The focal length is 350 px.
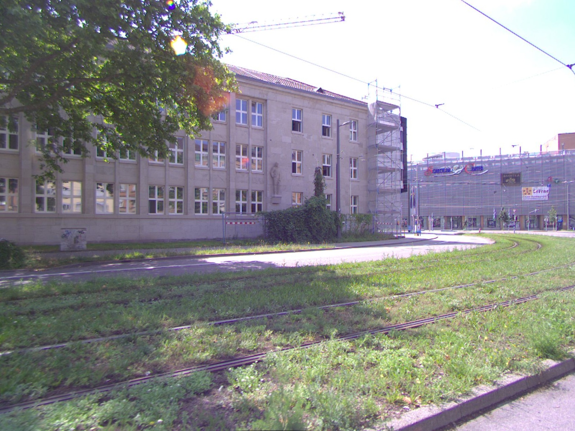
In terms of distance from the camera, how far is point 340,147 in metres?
33.4

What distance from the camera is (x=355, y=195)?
113 feet

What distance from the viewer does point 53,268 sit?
37.6ft

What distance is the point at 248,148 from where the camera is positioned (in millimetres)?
28473

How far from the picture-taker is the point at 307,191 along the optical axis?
31.2 m

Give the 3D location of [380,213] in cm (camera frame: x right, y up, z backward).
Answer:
(810, 18, -3137)

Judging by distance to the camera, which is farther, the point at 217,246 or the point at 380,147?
the point at 380,147

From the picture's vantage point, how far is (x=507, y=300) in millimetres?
6198

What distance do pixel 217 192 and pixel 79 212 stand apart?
9559 mm

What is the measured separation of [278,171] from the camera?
2942cm

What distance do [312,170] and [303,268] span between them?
21801 mm

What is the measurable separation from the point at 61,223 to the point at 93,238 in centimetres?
195

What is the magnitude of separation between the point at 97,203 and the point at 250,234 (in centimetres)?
1131

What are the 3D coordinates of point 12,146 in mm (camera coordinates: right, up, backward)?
(-19786, 4778, -24667)

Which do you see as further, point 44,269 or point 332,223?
point 332,223

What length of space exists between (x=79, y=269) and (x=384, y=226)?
2788cm

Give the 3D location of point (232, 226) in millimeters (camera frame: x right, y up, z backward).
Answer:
(-4241, -792, -27246)

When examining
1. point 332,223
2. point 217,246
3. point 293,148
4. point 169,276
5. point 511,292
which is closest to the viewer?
point 511,292

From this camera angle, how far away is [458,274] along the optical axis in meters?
9.25

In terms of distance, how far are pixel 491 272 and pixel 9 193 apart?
24365 millimetres

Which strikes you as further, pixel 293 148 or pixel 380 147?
pixel 380 147

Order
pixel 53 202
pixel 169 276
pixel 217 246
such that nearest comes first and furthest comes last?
pixel 169 276 < pixel 217 246 < pixel 53 202

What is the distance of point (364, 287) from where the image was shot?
7113 millimetres
